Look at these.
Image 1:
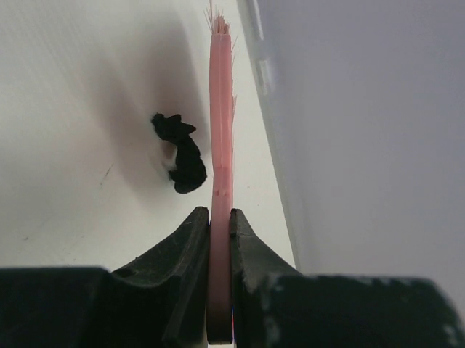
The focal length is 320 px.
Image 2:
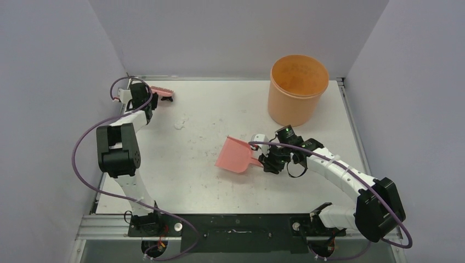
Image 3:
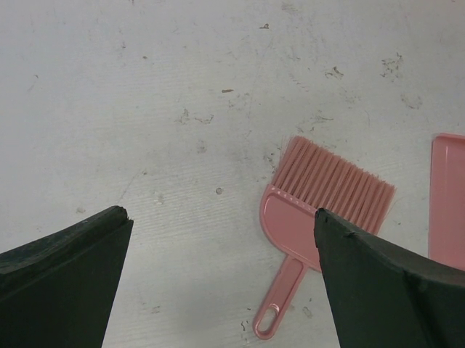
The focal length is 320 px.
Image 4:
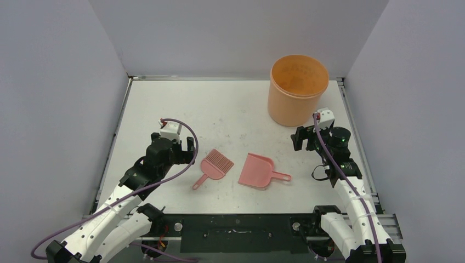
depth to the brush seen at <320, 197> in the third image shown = 32.3 cm
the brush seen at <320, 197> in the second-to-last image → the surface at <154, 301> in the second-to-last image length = 19.2 cm
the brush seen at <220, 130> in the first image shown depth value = 14.6 cm
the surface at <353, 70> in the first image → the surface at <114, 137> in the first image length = 23.2 cm
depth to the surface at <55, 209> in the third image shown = 30.2 cm
